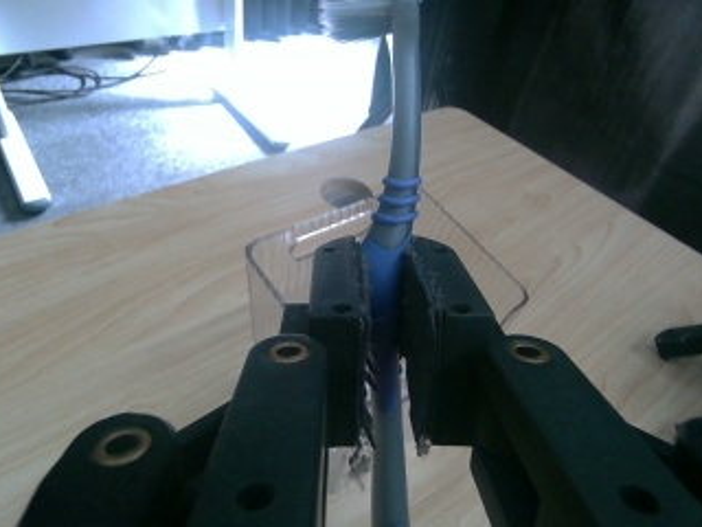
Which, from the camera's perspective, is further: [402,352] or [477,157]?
[477,157]

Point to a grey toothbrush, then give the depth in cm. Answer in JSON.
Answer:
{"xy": [402, 141], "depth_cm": 9.2}

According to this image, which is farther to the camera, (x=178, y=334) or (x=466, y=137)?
(x=466, y=137)

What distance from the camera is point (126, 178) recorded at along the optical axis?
4.394 ft

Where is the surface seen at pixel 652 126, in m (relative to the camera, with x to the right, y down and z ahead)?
(0.762, -0.347, 1.221)

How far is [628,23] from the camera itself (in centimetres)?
118.4

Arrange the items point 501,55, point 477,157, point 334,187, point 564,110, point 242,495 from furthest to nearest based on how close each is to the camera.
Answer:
1. point 501,55
2. point 564,110
3. point 477,157
4. point 334,187
5. point 242,495

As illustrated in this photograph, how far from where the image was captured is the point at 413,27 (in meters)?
0.087

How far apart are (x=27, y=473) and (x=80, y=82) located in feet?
5.933

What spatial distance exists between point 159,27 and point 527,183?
1.391 m

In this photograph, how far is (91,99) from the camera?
5.232 ft

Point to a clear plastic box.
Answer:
(336,236)

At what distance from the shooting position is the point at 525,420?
2.41 inches

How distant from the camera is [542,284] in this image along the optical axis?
0.402 meters

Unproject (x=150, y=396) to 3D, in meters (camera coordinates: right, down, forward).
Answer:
(-0.118, 0.078, 0.276)

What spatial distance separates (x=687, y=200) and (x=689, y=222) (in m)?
0.057

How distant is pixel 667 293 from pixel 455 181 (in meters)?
0.214

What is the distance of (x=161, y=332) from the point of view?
0.308m

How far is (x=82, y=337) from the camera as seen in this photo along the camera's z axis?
0.974 ft
